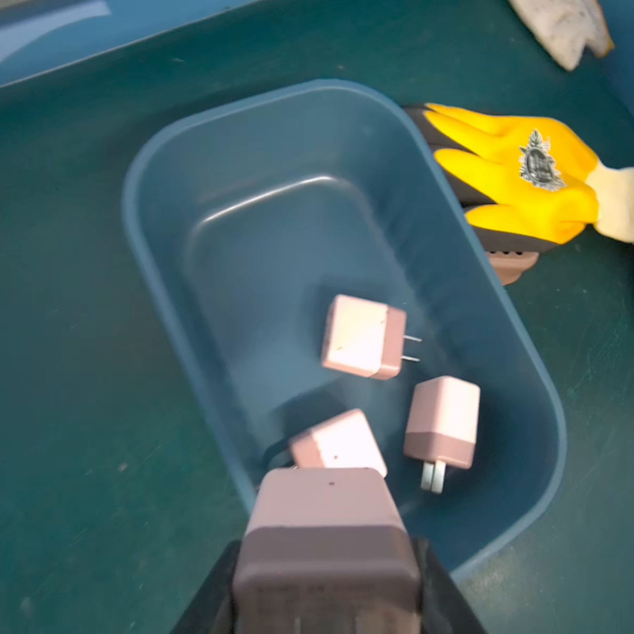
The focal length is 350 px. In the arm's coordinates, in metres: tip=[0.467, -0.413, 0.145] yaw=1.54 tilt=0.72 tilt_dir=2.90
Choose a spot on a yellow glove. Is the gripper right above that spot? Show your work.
Yellow glove: pixel (534, 186)
Going straight down, the gripper lands at: (327, 537)
Error right in the picture ~ 0.158 m
Error up in the picture ~ 0.174 m
Picture right, in the arm's axes = (cos(yaw), sin(yaw)) = (cos(1.54), sin(1.54)) = (0.031, 1.000)
Picture up, in the arm's axes = (-sin(yaw), cos(yaw)) = (-1.000, 0.031)
Move = error right * picture right + error up * picture up = 0.158 * (0.031, 1.000) + 0.174 * (-1.000, 0.031) = (-0.169, 0.163) m
New position = tip + move = (0.467, -0.413) + (-0.169, 0.163) = (0.298, -0.250) m
Length of the move = sqrt((-0.169)**2 + 0.163**2) = 0.235 m
Lined up (within 0.02 m)? 0.235 >= 0.02, so no
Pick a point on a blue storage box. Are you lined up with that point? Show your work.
Blue storage box: pixel (291, 203)
Going straight down, the gripper lands at: (327, 537)
Error right in the picture ~ -0.003 m
Error up in the picture ~ 0.163 m
Picture right, in the arm's axes = (cos(yaw), sin(yaw)) = (cos(1.54), sin(1.54)) = (0.031, 1.000)
Picture up, in the arm's axes = (-sin(yaw), cos(yaw)) = (-1.000, 0.031)
Move = error right * picture right + error up * picture up = -0.003 * (0.031, 1.000) + 0.163 * (-1.000, 0.031) = (-0.163, 0.002) m
New position = tip + move = (0.467, -0.413) + (-0.163, 0.002) = (0.304, -0.411) m
Length of the move = sqrt((-0.163)**2 + 0.002**2) = 0.163 m
Lined up (within 0.02 m)? 0.163 >= 0.02, so no
